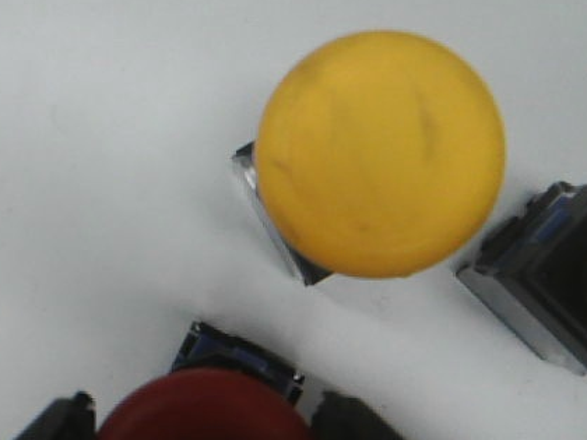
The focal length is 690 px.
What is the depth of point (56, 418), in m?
0.11
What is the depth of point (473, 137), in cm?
10.6
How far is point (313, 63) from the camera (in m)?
0.11
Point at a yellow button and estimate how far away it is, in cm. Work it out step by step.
Location: (380, 138)
Edge pixels: (255, 154), (503, 154)
Size in the image = 503 − 255 = 248 px
True size ≈ 3.8 cm
Distance = focal length × true size ÷ size in the image = 690 × 3.8 ÷ 248 = 10.6 cm
